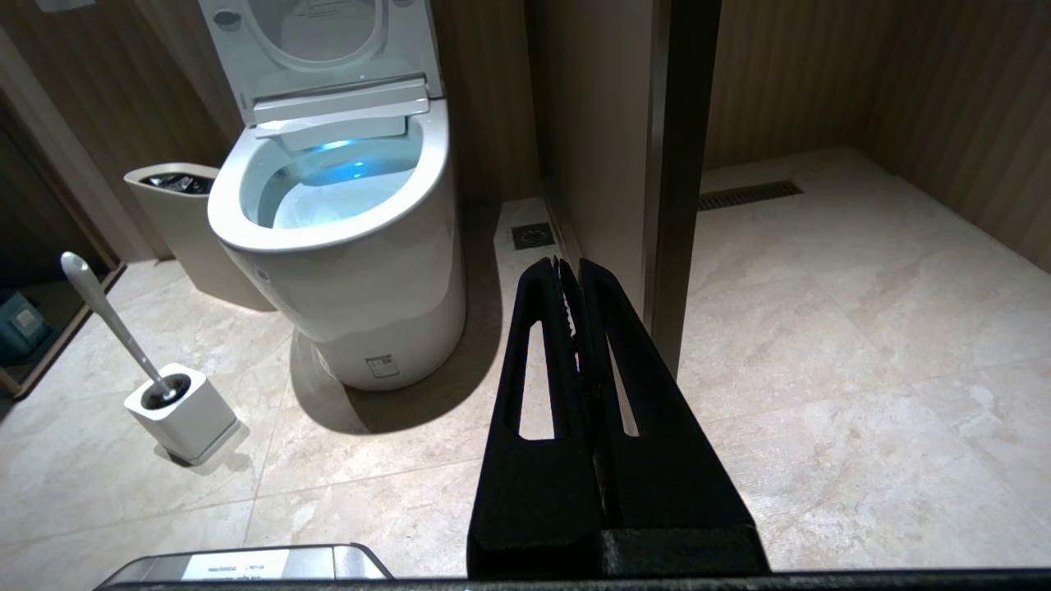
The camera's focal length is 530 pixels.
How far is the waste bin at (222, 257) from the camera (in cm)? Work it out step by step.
Real size ≈ 38.3 cm
Endpoints: (164, 164), (255, 309)
Apparent size = sqrt((255 - 164)^2 + (309 - 164)^2) = 171 px
Depth = focal length * real size / apparent size = 530 * 38.3 / 171 = 118.7 cm
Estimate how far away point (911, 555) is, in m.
0.68
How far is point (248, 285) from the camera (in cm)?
118.0
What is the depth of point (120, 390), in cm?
108.0
